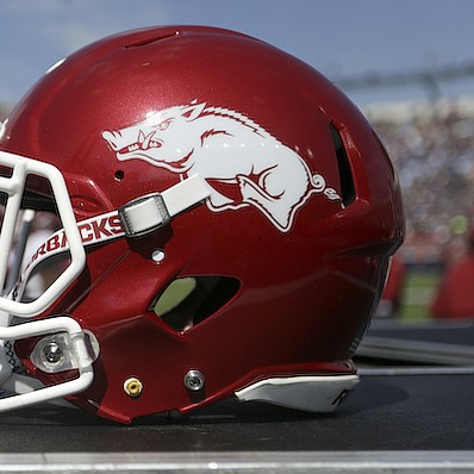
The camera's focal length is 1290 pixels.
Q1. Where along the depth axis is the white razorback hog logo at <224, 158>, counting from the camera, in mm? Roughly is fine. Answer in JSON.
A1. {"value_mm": 807}

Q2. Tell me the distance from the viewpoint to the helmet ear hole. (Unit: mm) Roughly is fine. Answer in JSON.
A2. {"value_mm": 917}

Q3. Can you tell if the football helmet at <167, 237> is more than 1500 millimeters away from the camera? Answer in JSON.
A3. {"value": false}

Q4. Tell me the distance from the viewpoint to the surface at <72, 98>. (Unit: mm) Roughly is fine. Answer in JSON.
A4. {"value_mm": 836}

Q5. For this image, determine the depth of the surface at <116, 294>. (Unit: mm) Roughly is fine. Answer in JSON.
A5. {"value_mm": 803}

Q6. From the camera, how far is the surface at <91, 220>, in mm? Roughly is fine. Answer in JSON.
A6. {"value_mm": 799}

